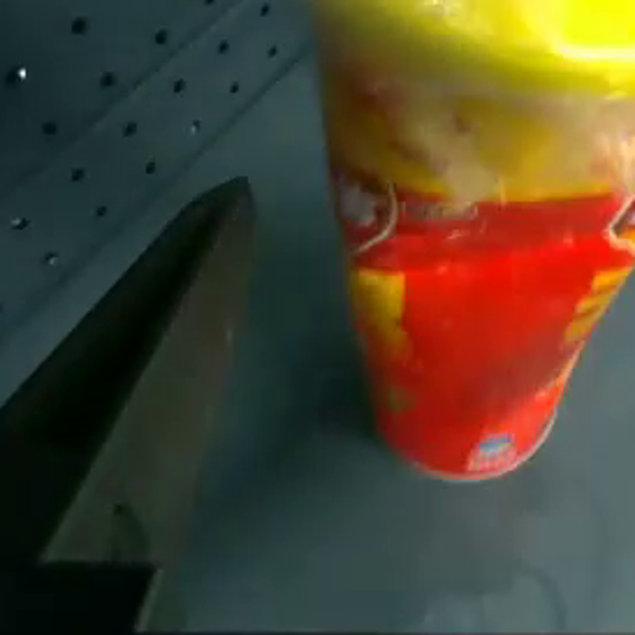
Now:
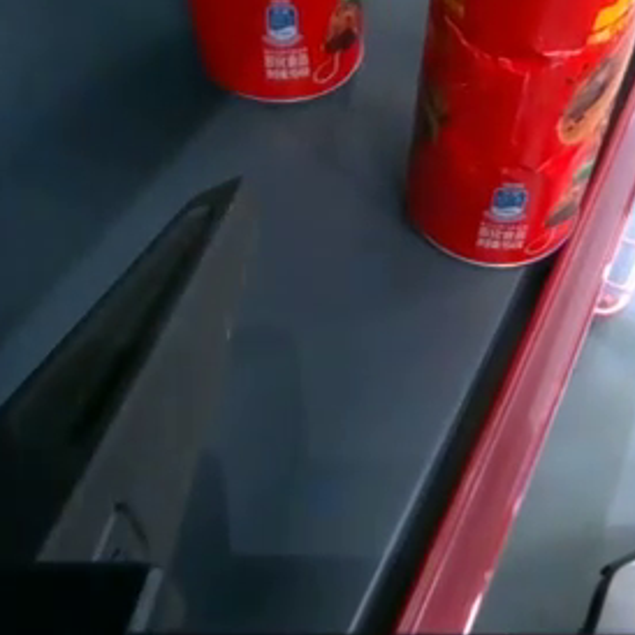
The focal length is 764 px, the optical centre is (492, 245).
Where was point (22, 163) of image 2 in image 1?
[212, 525]
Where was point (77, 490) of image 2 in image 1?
on the gripper
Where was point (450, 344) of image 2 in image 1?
out of view
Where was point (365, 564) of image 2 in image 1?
out of view
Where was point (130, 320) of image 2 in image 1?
on the gripper
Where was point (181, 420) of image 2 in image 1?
on the gripper
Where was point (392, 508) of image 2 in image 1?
out of view
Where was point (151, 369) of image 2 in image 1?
on the gripper
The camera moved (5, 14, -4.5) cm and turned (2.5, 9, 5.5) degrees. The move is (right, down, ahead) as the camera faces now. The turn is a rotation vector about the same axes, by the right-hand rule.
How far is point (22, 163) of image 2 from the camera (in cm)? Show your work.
Same point in image 1: (212, 525)
Lens distortion: small
With the camera's turn undone = (212, 525) rotated by (-2.5, -9, -5.5) degrees = (93, 620)
Shift in y = 620 - 163 = 457 px
Pixels from centre = 620 - 245 = 375 px
Depth = (focal length × move down - pixels from centre × move ahead) / shift = (764 × 14 - 375 × (-4.5)) / 457 = (10696 - (-1687.5)) / 457 = 12383.5 / 457 = 27.1 cm
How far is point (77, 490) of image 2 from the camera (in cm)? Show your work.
Same point in image 1: it moves with the camera, so can't triangulate
Depth ≈ 7.0 cm
